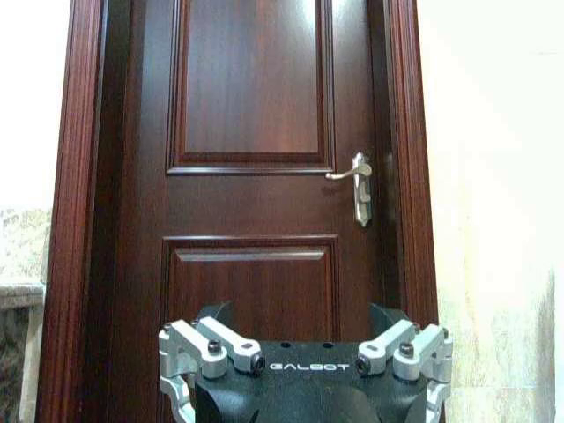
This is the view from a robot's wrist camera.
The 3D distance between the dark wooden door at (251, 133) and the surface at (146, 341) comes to 0.45 m.
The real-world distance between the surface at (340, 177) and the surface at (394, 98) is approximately 0.19 m.
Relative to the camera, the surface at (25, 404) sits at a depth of 0.54 m.
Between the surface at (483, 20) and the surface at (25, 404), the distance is 1.13 m.
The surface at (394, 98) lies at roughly 0.67 m from the camera.
